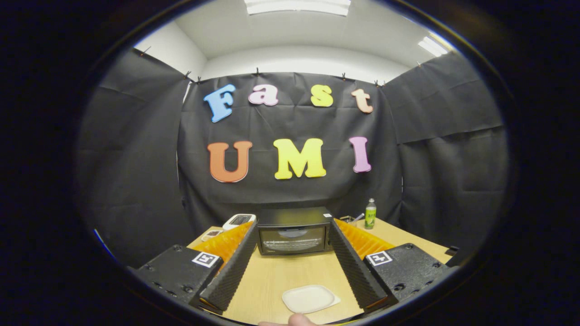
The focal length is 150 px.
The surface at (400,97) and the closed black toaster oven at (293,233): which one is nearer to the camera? Going with the closed black toaster oven at (293,233).
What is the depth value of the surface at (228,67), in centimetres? 97 cm or so.
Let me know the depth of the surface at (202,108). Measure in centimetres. 89 cm, roughly.
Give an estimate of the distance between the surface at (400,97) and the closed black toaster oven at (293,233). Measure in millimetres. Close to 1423 mm.
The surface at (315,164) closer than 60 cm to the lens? Nope.
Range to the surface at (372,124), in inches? Estimated at 40 in.
